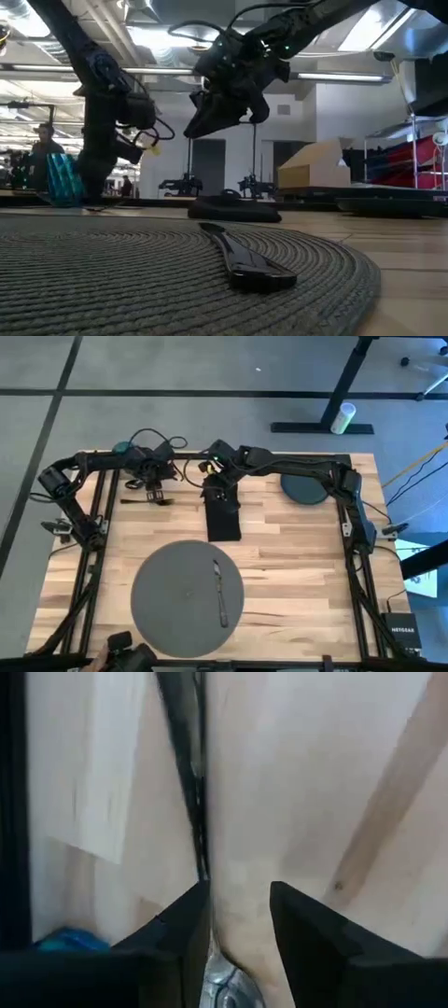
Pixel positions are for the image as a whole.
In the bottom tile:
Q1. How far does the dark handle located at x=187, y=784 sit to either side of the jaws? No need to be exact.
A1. Probably 2 cm left.

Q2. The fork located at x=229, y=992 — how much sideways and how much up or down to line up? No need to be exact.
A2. The offset is 0 cm left and 6 cm down.

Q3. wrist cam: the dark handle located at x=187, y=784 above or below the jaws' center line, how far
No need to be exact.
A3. Roughly 4 cm up.

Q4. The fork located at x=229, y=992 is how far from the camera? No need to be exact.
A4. It's 14 cm away.

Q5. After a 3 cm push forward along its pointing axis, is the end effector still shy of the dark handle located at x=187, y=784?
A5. No

